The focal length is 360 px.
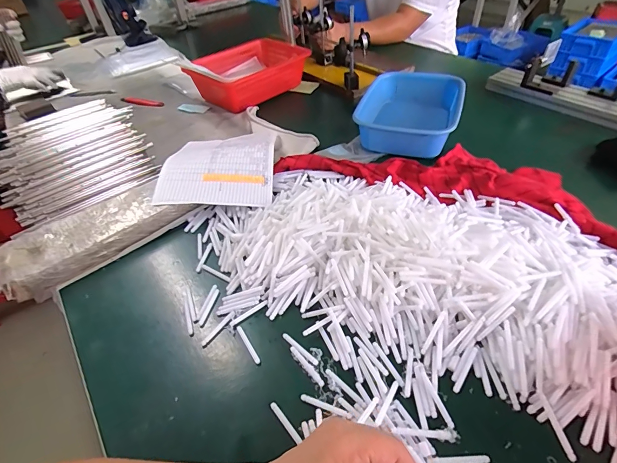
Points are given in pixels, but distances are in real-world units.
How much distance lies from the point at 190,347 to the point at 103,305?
0.153 m

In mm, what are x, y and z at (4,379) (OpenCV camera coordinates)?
(-1090, 529, 1274)

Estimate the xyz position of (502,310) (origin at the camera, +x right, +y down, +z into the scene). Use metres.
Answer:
(0.232, 0.095, 0.428)

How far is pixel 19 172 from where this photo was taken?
0.619 meters

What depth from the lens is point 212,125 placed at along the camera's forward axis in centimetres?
87.9

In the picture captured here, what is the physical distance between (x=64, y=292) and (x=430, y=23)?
4.521 feet

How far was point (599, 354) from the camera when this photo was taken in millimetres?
389

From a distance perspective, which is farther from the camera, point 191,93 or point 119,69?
point 119,69

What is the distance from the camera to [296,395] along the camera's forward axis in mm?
398

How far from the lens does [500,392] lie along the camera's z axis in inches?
15.30

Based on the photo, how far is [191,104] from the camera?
0.982 m

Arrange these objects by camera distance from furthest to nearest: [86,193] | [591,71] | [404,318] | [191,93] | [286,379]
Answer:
1. [591,71]
2. [191,93]
3. [86,193]
4. [404,318]
5. [286,379]

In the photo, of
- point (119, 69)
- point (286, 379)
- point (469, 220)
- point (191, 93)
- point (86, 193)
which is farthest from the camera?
point (119, 69)

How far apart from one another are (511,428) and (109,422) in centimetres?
42.8

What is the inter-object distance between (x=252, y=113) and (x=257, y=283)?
0.533 meters

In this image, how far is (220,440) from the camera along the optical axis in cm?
38.0

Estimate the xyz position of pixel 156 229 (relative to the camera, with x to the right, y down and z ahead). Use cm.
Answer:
(-25.7, -0.4, 59.9)

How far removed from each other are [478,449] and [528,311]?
16.7 cm

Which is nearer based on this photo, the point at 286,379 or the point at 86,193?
the point at 286,379

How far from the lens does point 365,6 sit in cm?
140.9

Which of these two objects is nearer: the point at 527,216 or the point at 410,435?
the point at 410,435

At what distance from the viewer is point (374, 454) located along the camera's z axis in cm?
25.0

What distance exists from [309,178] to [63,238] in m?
0.421
